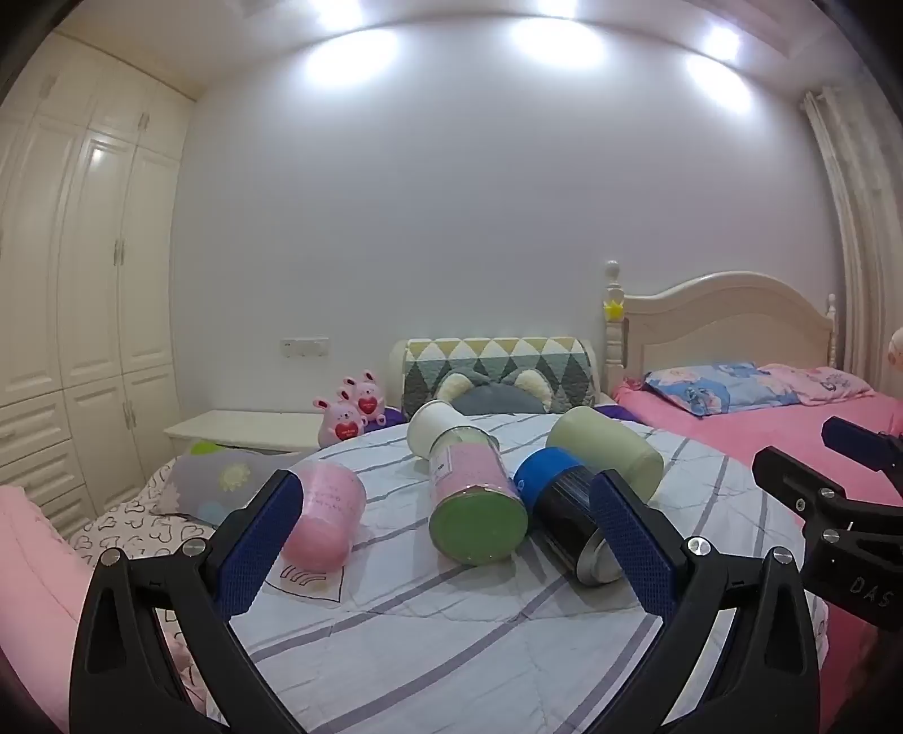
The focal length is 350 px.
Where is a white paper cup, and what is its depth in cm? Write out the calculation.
Pixel: (437, 416)
Opposite edges: (408, 443), (456, 411)
Span in pixels = √((456 - 408)² + (443 - 411)²) = 58 px
Actual span ≈ 6.5 cm
Distance = focal length × actual span / span in pixels = 350 × 6.5 / 58 = 39.2 cm
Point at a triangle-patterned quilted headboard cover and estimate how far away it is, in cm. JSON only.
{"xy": [559, 358], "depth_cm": 116.2}
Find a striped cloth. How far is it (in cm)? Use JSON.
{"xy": [428, 643], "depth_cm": 14.5}
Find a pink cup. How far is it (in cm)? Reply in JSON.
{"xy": [321, 541], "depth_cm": 19.7}
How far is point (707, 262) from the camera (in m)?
1.157
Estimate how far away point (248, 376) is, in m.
1.487
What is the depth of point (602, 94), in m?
1.069
